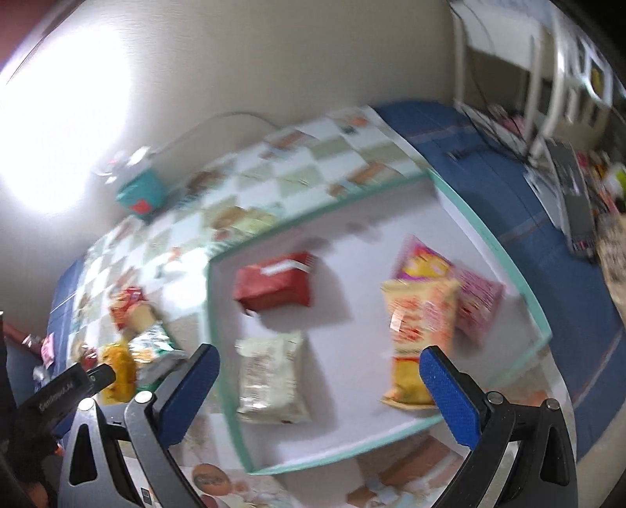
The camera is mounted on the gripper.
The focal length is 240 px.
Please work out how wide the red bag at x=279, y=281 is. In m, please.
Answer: 0.047 m
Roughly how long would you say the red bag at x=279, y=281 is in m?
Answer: 0.074 m
